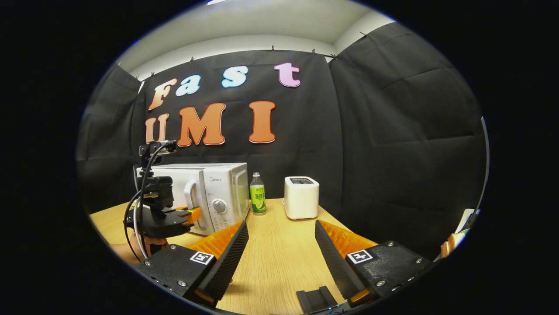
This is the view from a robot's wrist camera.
Taking depth into account, the white toaster near 301,197 and the green-labelled bottle near 258,194 are 184mm apart.
Taking depth into account, the microwave near 218,188 and the wooden table near 279,262 are 272mm apart.
Taking depth into account, pixel 322,154 and pixel 305,92 are 486mm apart.
